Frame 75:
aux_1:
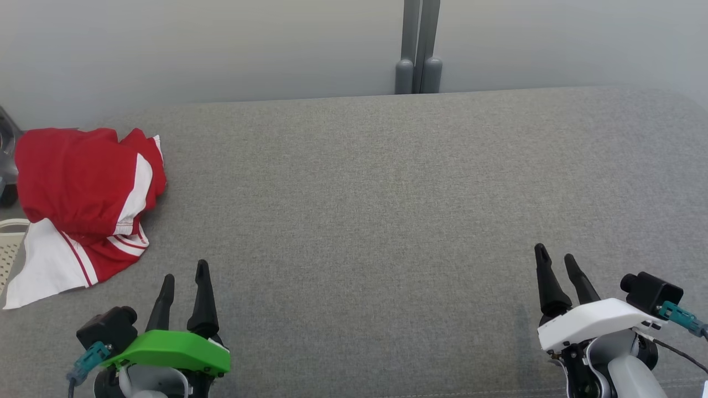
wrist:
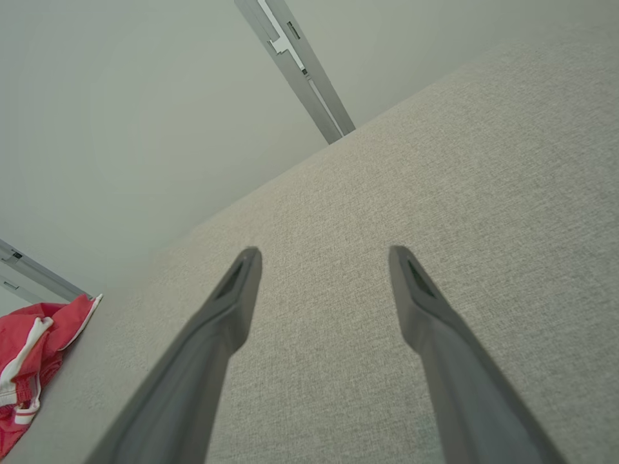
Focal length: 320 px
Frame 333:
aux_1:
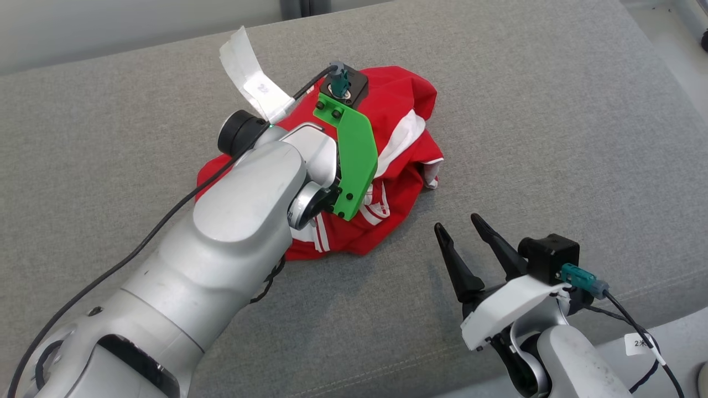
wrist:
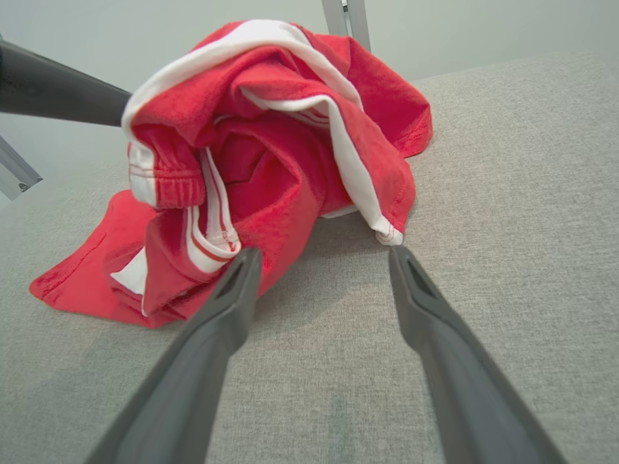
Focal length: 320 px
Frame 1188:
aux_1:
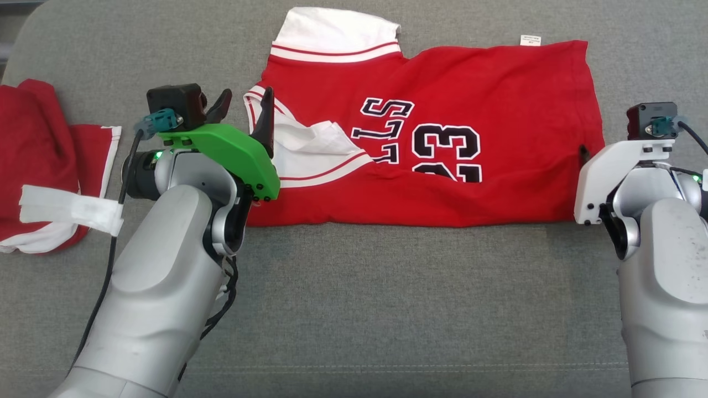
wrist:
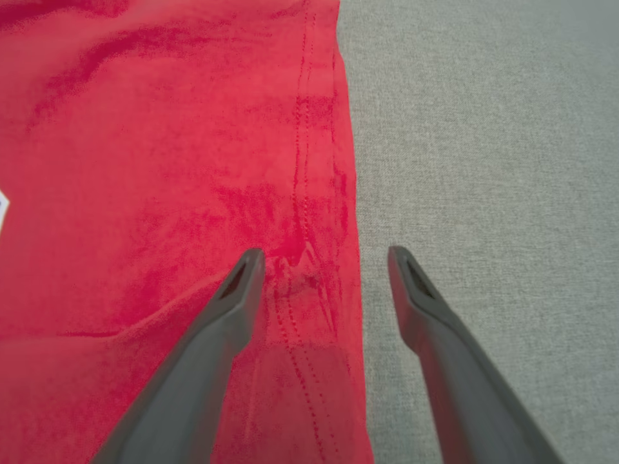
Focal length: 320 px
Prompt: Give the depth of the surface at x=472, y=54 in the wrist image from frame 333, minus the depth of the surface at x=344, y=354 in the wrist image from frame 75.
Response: 41.0 cm

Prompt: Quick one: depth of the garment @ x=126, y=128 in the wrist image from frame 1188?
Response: about 14.7 cm

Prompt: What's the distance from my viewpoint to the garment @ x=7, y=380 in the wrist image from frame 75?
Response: about 40.1 cm

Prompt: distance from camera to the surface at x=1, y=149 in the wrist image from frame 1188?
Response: about 13.7 cm

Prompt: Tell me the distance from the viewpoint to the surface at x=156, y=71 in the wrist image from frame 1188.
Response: about 16.0 cm

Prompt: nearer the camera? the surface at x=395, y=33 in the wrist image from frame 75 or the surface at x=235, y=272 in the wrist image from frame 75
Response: the surface at x=235, y=272 in the wrist image from frame 75

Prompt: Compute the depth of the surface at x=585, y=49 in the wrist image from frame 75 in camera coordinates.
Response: about 27.0 cm

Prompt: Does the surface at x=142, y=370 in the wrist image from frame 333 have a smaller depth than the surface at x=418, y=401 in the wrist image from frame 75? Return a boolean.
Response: false

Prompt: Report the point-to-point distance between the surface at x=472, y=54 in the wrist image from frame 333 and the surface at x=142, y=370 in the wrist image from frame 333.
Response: about 74.2 cm

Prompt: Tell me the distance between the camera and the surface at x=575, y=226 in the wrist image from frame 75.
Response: about 17.6 cm

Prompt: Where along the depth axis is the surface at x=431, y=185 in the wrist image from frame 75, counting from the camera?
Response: about 26.1 cm

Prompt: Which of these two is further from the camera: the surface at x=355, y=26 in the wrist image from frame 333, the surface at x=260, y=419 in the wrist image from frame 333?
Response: the surface at x=355, y=26 in the wrist image from frame 333

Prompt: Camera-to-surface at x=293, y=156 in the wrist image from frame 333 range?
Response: about 15.4 cm

